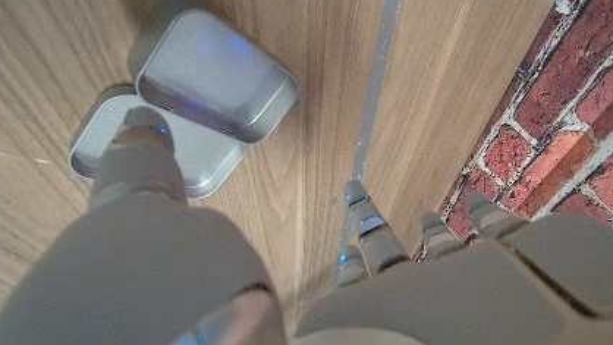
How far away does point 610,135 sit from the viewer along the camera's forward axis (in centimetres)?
33.8

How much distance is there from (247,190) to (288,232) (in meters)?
0.108

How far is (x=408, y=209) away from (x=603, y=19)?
1.161 ft

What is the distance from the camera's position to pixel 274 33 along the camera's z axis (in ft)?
0.726

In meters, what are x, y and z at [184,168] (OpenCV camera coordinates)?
(-0.088, -0.002, 0.259)

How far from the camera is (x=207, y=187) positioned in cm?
27.9

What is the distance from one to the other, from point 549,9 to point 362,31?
285 millimetres

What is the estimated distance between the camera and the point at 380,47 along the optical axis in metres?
0.274

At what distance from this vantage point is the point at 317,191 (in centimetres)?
37.3

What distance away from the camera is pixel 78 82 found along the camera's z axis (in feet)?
0.623

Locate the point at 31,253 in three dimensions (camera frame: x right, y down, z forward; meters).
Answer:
(-0.180, 0.050, 0.245)

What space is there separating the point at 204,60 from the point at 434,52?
0.717ft

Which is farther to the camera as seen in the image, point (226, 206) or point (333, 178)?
point (333, 178)

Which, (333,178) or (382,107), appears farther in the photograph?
(333,178)

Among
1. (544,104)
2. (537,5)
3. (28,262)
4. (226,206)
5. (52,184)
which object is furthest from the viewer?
(544,104)

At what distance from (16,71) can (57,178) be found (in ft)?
0.214

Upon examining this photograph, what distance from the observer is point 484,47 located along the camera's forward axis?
13.77 inches

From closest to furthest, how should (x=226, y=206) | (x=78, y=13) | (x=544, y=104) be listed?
(x=78, y=13) < (x=226, y=206) < (x=544, y=104)

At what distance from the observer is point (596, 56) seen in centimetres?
33.6

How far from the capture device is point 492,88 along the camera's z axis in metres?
0.422

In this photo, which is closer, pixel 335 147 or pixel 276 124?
pixel 276 124

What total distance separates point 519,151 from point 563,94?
10.0 cm

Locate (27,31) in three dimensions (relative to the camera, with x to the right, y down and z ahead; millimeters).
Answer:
(-122, -57, 167)
